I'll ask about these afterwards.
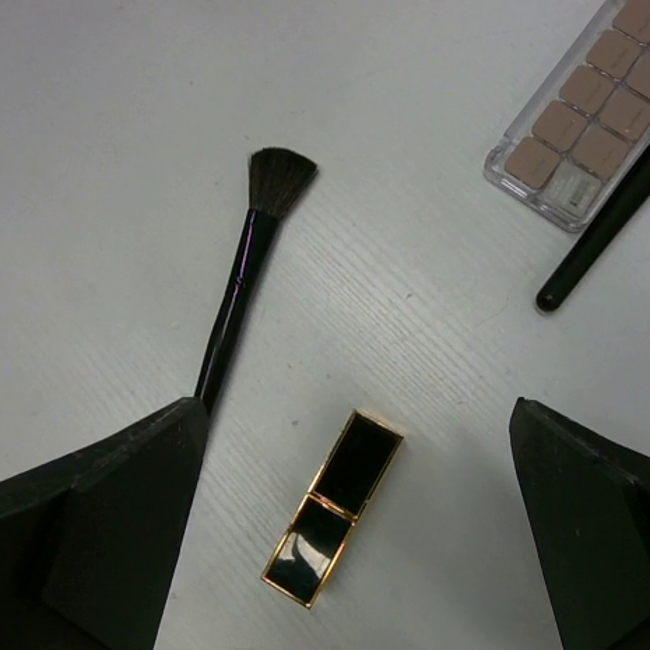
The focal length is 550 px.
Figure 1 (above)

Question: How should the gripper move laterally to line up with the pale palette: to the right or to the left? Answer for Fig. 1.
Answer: right

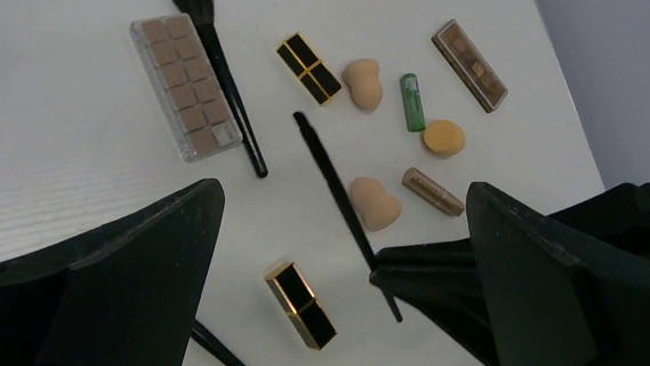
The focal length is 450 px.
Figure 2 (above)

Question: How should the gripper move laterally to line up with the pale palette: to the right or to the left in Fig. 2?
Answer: left

